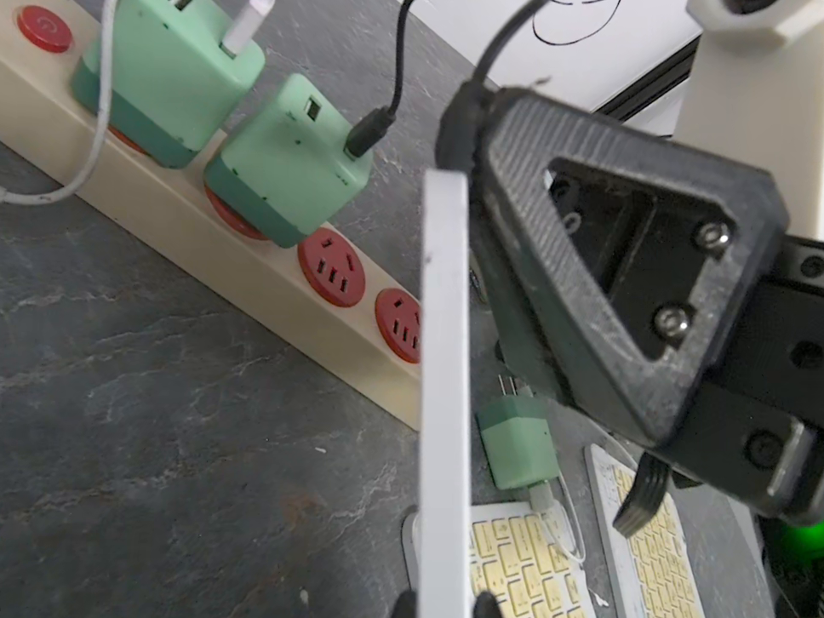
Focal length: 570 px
Operator: A hand reaching in from which edge of the photo is more likely to knock the green charger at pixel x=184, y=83, right or left?
(1) left
(2) right
Robot: (1) left
Operator: In a left-to-right scan of the image, is the green charger met before or after the midpoint?
(1) before
(2) after
Robot: (1) before
